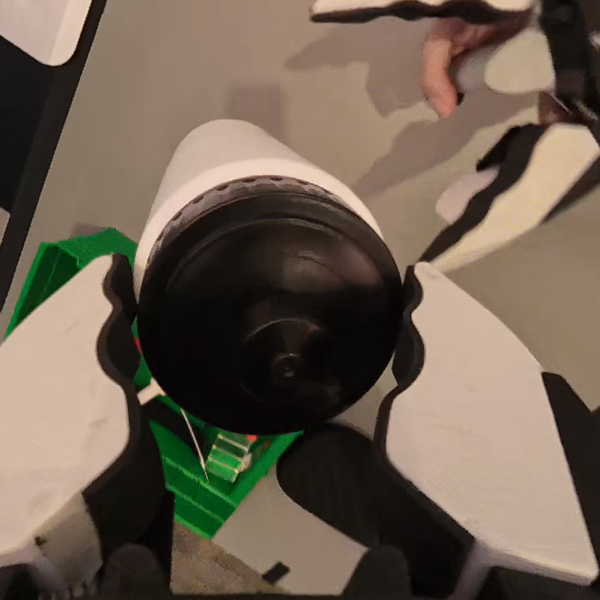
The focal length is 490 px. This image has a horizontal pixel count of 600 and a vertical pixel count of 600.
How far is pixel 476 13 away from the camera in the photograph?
0.638 ft

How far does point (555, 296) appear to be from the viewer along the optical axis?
44.8 centimetres

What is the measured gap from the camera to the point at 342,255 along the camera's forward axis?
0.111 meters

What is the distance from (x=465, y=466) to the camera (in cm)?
7.4

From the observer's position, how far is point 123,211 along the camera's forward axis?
48.9cm

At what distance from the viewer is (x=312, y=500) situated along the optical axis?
57.9cm

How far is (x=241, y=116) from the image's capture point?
0.430m

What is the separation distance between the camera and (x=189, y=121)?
0.440 m

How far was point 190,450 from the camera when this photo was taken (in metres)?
0.576
